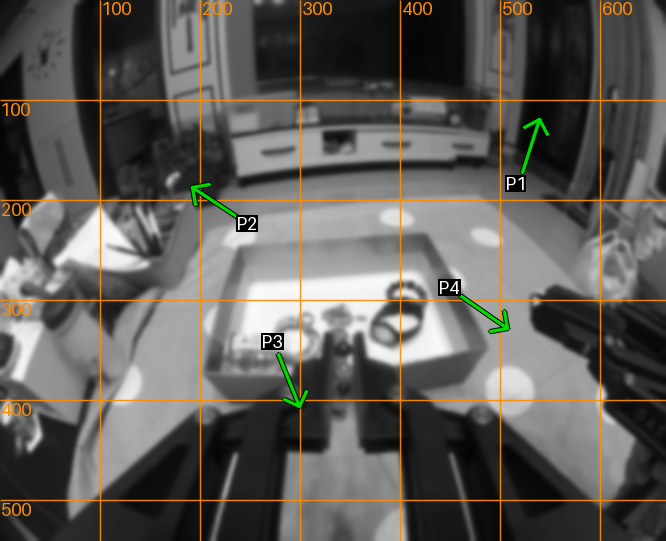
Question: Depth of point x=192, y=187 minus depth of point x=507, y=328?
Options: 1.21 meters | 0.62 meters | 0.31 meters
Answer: 1.21 meters

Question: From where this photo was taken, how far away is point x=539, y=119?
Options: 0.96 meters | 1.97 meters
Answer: 1.97 meters

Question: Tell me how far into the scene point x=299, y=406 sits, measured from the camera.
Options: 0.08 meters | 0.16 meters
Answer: 0.08 meters

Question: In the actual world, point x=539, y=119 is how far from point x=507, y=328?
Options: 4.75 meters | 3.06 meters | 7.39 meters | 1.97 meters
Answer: 3.06 meters

